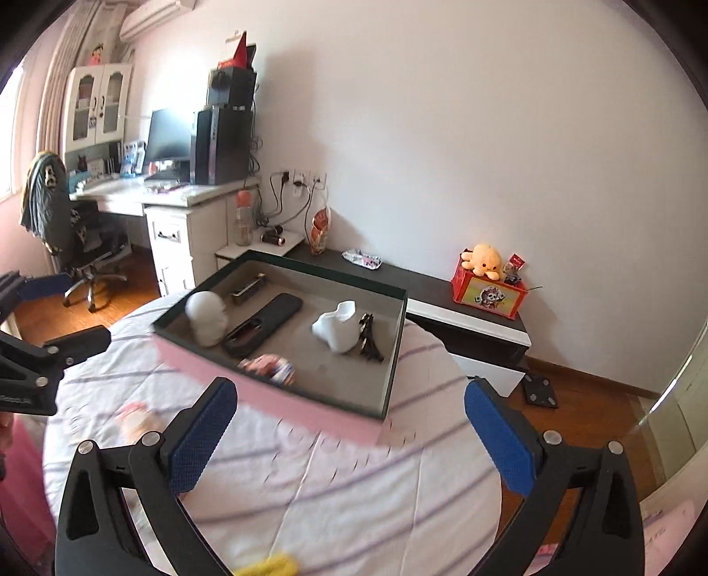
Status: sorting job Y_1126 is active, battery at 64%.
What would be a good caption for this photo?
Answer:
Robot grippers reach toward a cloth-covered table holding an open box of small items.
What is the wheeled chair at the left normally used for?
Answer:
It is normally used for sitting on while working at a desk.
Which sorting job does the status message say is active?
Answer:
The active sorting job is Y_1126.
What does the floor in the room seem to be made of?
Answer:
Brown wood or wood-look boards
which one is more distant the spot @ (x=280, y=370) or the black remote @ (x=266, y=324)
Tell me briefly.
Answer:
I think the black remote.
